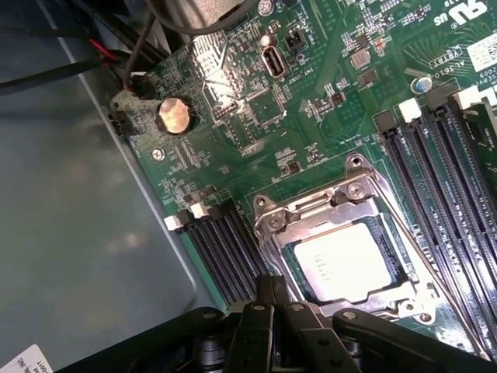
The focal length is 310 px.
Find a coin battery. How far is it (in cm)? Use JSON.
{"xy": [173, 115], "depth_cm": 17.4}
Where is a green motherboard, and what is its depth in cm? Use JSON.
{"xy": [311, 125], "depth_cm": 15.7}
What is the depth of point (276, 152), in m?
0.167
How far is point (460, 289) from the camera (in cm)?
15.5
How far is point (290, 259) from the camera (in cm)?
18.0
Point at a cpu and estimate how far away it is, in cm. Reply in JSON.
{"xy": [345, 260], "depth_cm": 16.3}
